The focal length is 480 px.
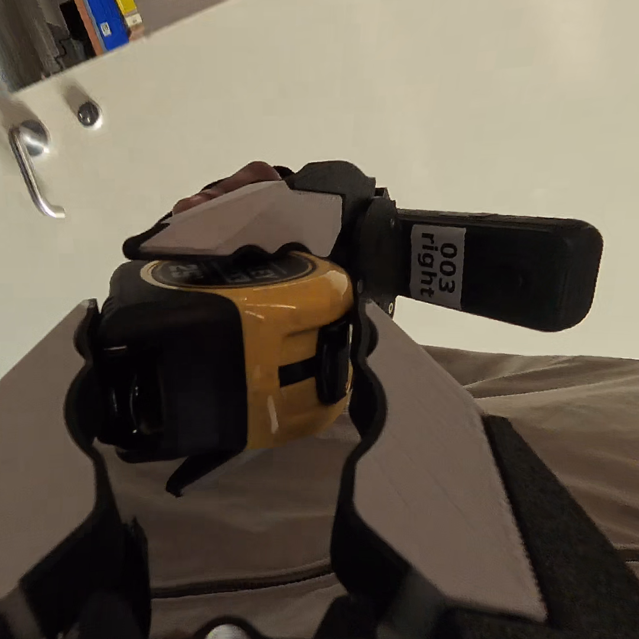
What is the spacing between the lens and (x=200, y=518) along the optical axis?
9.20 inches

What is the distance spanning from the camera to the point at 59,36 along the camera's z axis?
3.496 m

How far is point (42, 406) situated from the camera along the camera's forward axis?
0.270 ft

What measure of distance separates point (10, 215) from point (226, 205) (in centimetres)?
74.8

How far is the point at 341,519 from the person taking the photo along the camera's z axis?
75mm

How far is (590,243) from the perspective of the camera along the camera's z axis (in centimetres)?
20.1

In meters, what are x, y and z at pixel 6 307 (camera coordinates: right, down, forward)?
(-0.543, -0.022, 0.744)

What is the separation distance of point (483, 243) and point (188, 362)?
0.152 meters

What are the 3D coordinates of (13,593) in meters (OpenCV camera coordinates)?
(-0.039, 0.035, 0.053)

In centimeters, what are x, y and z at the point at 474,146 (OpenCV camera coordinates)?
(21.4, -25.0, 76.7)

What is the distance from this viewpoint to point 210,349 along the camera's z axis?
0.119 meters

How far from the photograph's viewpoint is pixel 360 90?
732 mm

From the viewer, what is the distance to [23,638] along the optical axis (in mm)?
54

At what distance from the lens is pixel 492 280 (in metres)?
0.224
